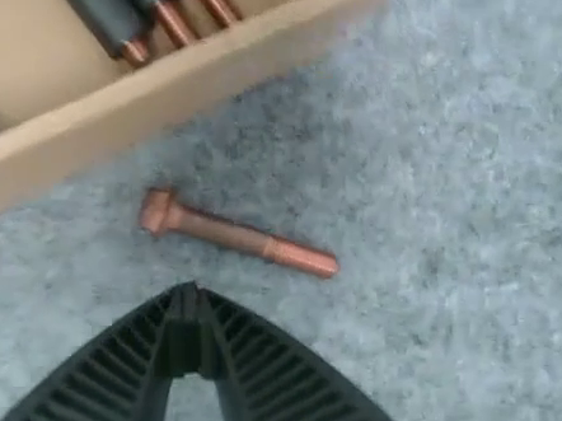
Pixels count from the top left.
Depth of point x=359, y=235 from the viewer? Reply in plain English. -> From where the picture was taken, point x=359, y=235 is about 22.8 centimetres away.
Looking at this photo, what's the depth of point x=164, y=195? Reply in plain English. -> Relative to the camera, point x=164, y=195 sits at a depth of 19.3 centimetres.
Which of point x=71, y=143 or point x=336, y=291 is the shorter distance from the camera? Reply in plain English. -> In this photo, of point x=71, y=143 and point x=336, y=291, the one closer to the camera is point x=71, y=143.
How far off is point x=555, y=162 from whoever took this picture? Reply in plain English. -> From the viewpoint of this photo, point x=555, y=162 is 25.8 centimetres away.
